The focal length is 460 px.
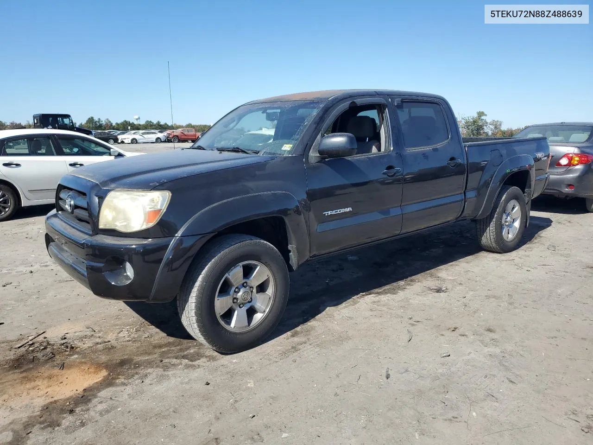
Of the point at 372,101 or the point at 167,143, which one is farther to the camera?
the point at 167,143

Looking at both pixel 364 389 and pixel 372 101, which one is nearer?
pixel 364 389

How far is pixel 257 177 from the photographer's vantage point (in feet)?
11.2

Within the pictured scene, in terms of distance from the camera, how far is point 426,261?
219 inches

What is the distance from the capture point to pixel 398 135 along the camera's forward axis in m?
4.43

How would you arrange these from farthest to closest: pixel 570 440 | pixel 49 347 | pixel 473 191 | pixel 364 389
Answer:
1. pixel 473 191
2. pixel 49 347
3. pixel 364 389
4. pixel 570 440

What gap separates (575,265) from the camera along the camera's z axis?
5.41 m

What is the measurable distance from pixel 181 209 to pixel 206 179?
0.97ft

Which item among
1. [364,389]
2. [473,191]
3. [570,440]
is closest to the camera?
[570,440]

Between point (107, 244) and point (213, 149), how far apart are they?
1.55 meters

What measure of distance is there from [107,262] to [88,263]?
0.53 feet

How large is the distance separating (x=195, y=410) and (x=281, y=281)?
1.15m

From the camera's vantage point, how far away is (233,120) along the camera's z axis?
186 inches

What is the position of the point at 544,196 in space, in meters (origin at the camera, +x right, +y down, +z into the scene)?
(5.38, -0.56, 10.07)

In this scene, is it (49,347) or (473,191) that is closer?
(49,347)

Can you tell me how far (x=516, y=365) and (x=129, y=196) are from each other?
9.39 feet

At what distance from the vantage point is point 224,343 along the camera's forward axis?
3.28 metres

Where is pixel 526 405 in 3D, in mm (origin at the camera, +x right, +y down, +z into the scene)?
(1353, 1076, 2727)

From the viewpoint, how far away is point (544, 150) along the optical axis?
20.3 feet

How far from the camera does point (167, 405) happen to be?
2773 mm

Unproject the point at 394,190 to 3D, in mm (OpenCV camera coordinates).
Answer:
(904, -298, 4305)

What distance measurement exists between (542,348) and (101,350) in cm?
328

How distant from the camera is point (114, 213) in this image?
3.08 meters
